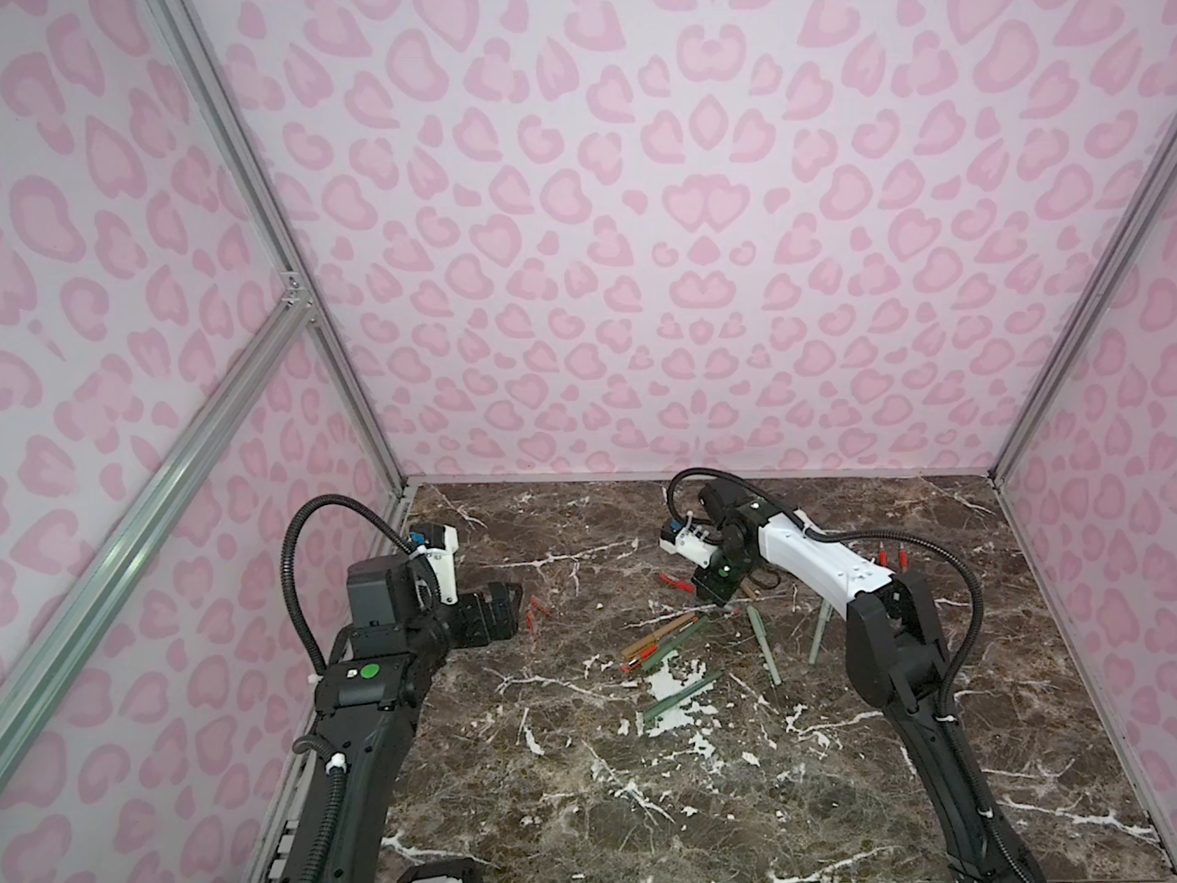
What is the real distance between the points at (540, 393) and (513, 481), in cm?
20.8
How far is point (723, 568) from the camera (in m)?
0.930
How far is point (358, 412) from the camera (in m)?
1.107
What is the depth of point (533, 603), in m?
1.053
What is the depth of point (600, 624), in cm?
102.7
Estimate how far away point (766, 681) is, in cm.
95.8
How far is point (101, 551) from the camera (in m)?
0.627
